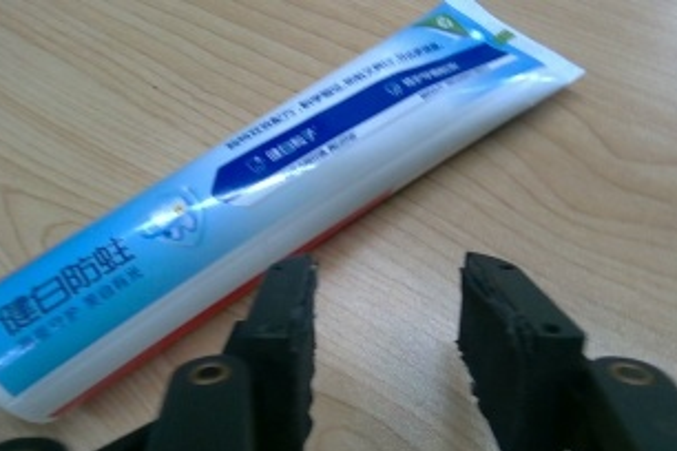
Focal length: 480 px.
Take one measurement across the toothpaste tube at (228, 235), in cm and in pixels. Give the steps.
Physical size ≈ 3.5 cm
Endpoints: (185, 167), (255, 278)
Size in the image = sqrt((255 - 185)^2 + (278 - 167)^2) = 131 px
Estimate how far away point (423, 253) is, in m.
0.146
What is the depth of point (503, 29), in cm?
17.0
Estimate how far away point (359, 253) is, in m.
0.149
